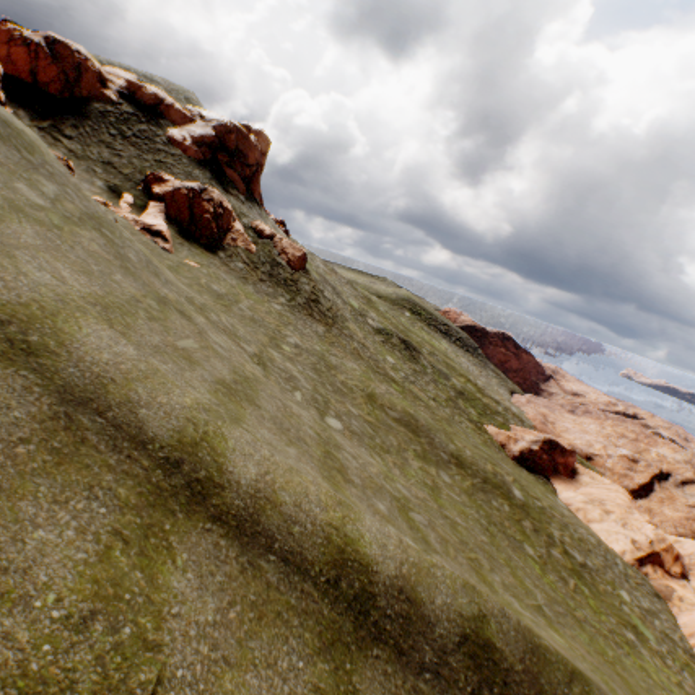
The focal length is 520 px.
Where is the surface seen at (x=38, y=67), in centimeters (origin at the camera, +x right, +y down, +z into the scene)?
(-2025, -1830, 3272)

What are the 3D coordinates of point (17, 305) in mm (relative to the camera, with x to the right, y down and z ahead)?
(-5231, -668, 7956)

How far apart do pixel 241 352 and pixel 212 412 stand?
33.4ft

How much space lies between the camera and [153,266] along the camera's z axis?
18416 mm

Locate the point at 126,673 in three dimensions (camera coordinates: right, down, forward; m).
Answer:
(-2.15, 3.15, 4.99)

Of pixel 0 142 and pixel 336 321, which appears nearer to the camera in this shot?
pixel 0 142

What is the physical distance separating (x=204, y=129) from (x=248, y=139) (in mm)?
4897

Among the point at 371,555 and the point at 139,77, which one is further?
the point at 139,77

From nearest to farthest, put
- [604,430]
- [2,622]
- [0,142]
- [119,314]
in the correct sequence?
[2,622] < [119,314] < [0,142] < [604,430]

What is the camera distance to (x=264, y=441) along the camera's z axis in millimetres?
10895

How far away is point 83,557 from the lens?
18.5 feet

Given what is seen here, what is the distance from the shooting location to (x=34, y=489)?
581 cm

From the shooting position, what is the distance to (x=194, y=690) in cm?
545

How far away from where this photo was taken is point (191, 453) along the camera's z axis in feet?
27.5

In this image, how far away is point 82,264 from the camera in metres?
12.1

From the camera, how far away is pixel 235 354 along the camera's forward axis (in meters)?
18.3

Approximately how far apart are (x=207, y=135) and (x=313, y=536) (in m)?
37.8

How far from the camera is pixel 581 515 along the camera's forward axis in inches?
1602

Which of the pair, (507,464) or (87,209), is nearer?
(87,209)

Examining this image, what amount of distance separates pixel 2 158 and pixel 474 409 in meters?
43.8

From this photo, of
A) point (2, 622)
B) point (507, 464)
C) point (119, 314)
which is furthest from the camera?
point (507, 464)

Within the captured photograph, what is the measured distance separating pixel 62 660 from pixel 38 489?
1.95 metres

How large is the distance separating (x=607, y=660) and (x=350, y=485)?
1289 cm
